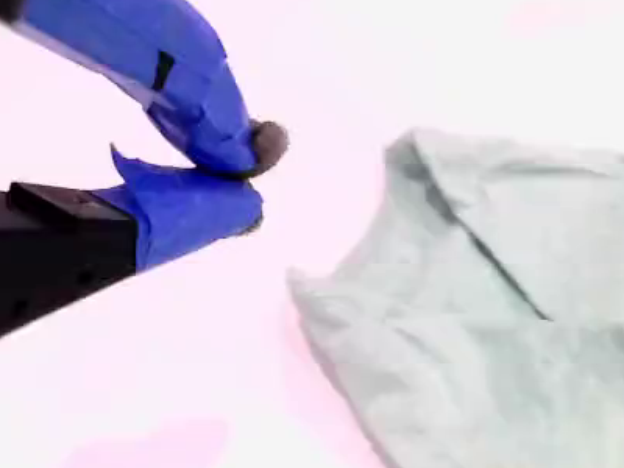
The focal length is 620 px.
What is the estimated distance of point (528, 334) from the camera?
0.18 meters

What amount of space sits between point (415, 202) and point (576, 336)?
7.7 cm

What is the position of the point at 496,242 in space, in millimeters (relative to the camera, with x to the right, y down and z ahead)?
(59, 3, 200)

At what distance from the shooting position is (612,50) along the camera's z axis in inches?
8.66

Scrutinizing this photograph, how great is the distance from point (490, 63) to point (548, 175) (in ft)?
0.23

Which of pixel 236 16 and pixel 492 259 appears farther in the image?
pixel 236 16

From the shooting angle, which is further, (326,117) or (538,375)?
(326,117)

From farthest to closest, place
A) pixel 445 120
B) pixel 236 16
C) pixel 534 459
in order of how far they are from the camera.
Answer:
pixel 236 16
pixel 445 120
pixel 534 459

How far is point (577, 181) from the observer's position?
7.65 inches

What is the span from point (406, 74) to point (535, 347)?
13.8cm

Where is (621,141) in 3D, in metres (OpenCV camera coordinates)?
(0.101, -0.030, 0.203)

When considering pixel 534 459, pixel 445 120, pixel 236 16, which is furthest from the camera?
pixel 236 16

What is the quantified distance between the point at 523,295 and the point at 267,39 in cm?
21.3

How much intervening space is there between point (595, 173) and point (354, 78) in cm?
12.7

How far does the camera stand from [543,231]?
0.19 m

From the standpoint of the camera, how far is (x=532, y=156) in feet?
0.66

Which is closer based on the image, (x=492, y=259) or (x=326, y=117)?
(x=492, y=259)

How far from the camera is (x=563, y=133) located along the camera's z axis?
215mm

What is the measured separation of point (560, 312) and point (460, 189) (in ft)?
0.17

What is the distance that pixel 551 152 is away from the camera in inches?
7.91

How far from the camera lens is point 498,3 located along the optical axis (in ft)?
0.84

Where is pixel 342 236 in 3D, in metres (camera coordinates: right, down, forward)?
(0.012, 0.001, 0.250)

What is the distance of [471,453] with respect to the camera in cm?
17.7
